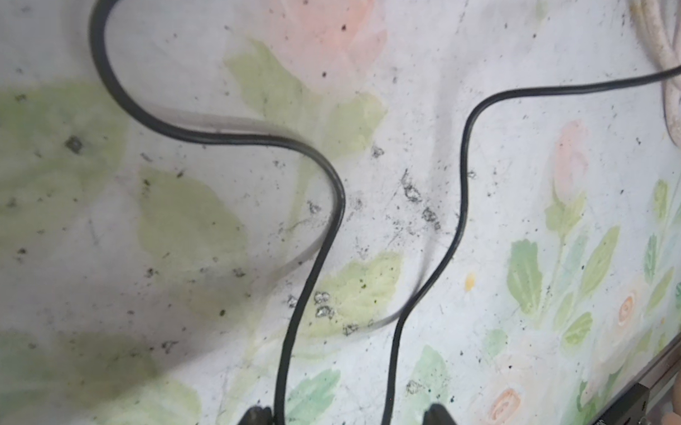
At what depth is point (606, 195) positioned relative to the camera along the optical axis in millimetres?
232

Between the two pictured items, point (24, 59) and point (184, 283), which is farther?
point (184, 283)

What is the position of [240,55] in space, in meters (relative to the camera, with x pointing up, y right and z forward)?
(0.039, -0.027, 0.101)

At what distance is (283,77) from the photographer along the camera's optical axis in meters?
0.108

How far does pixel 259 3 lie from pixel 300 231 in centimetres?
6.2

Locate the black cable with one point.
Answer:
(340, 195)

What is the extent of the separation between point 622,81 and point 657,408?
1.125 ft

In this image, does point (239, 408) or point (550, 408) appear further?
point (550, 408)

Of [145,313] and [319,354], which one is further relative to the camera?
[319,354]

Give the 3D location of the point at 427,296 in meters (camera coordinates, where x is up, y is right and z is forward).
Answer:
(-0.034, 0.038, 0.162)

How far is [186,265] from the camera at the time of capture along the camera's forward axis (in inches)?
4.15

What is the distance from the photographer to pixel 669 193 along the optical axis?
0.287 m

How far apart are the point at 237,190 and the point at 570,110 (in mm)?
173

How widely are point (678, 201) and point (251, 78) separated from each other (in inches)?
14.25

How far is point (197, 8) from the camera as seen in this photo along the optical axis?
94 mm

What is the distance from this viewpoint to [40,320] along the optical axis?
0.090 m

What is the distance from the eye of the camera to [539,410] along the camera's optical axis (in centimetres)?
24.5

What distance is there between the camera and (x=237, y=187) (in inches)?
4.26
